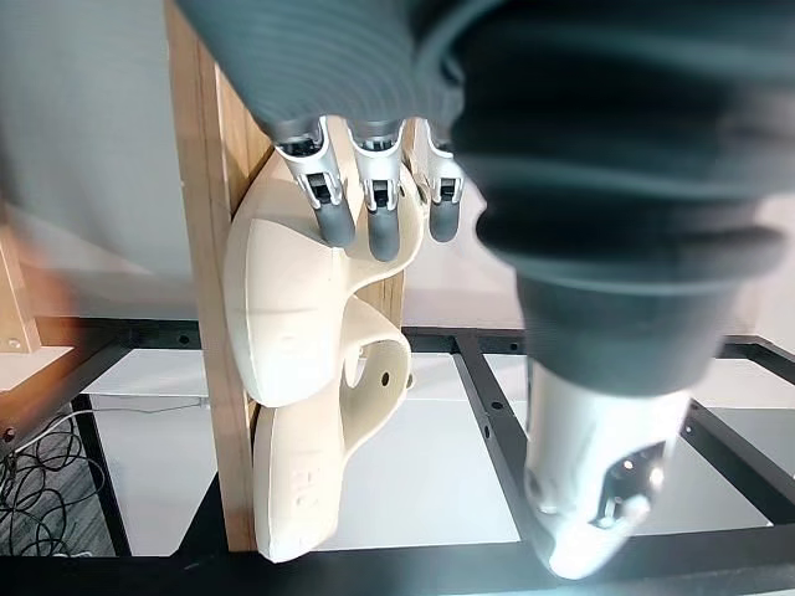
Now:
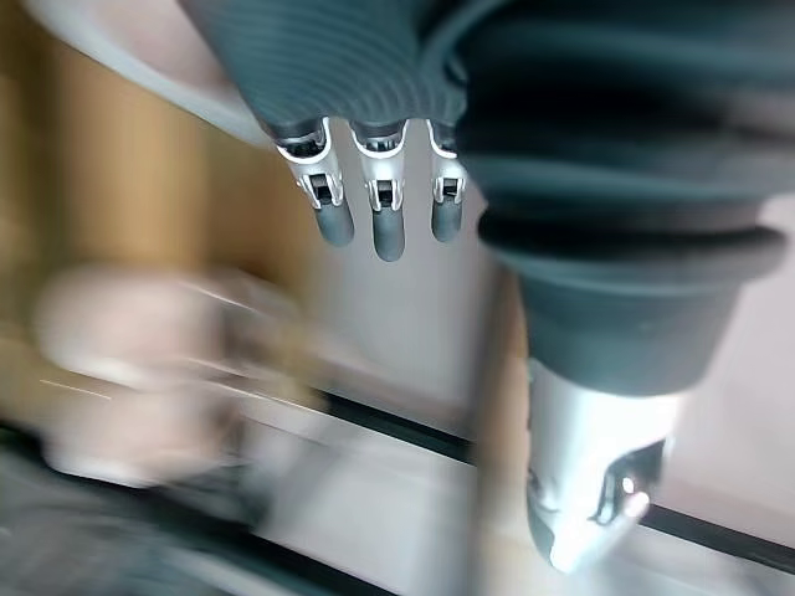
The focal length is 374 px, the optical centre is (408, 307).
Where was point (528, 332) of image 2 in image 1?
on the gripper
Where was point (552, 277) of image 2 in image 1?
on the gripper
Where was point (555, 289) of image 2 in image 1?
on the gripper
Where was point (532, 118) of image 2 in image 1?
on the gripper
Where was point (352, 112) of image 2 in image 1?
on the gripper
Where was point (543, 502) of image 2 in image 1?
on the gripper
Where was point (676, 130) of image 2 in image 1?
on the gripper
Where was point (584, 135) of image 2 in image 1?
on the gripper
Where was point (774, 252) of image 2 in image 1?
on the gripper
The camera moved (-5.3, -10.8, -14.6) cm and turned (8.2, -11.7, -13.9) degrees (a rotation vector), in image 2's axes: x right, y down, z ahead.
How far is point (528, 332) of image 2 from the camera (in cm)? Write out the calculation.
Match in image 1: it moves with the camera, so can't triangulate
Estimated depth: about 6.6 cm
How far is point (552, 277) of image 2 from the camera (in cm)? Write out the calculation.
Match in image 1: it moves with the camera, so can't triangulate
Estimated depth: about 5.6 cm
